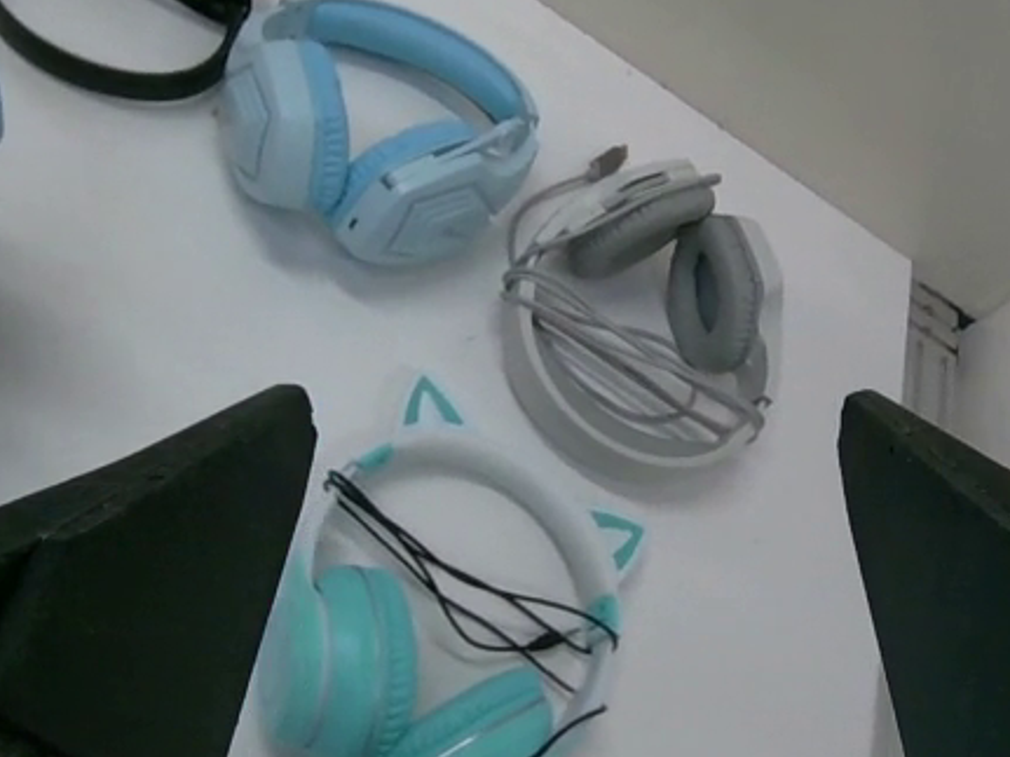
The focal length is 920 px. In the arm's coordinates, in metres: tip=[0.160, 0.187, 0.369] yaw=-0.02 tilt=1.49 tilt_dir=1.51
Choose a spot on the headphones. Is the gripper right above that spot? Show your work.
Headphones: pixel (406, 205)
Where the gripper would land: (240, 737)
Offset right in the picture ≈ 0.021 m
Offset up in the picture ≈ 0.268 m
Picture right, in the arm's axes = (cos(yaw), sin(yaw)) = (cos(-0.02), sin(-0.02)) = (1.000, -0.020)
Picture up, in the arm's axes = (-sin(yaw), cos(yaw)) = (0.020, 1.000)
Move = offset right × picture right + offset up × picture up = 0.021 × (1.000, -0.020) + 0.268 × (0.020, 1.000) = (0.026, 0.268) m
Target = tip + move = (0.160, 0.187) + (0.026, 0.268) = (0.186, 0.455) m
Distance to move = √(0.026² + 0.268²) = 0.269 m
Lined up (within 0.02 m)? 0.269 ≥ 0.02, so no
